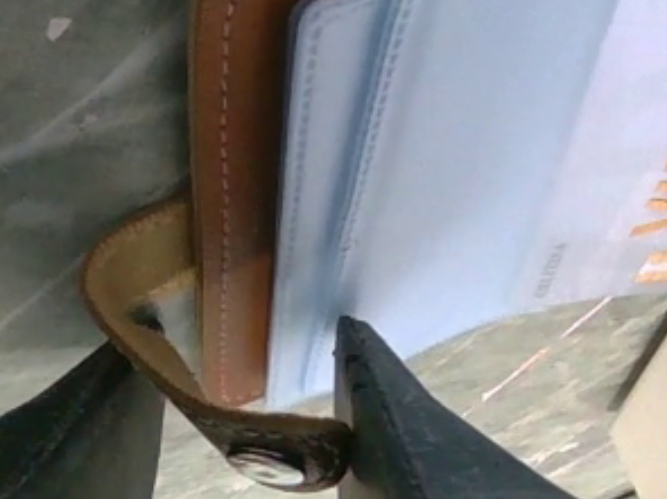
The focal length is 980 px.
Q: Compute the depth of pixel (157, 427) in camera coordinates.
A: 14.9 centimetres
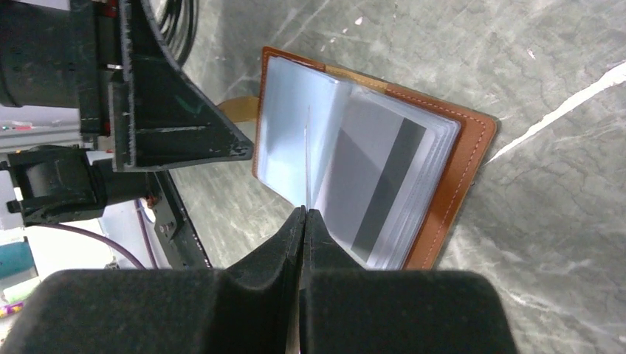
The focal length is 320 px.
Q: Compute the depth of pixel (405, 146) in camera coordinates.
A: 15.9 centimetres
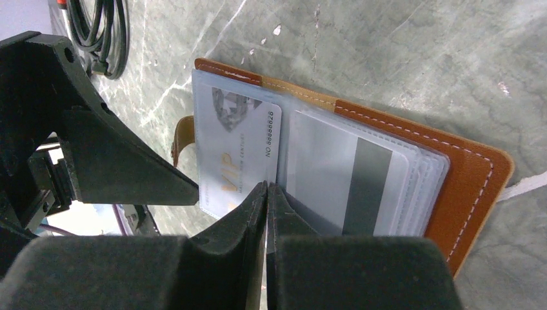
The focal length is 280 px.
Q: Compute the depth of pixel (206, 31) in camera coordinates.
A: 16.5 centimetres
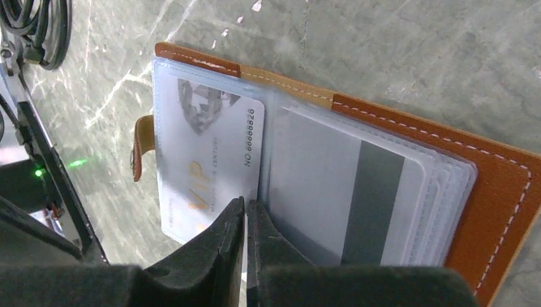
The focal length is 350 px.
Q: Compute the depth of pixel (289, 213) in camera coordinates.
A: 12.5 centimetres
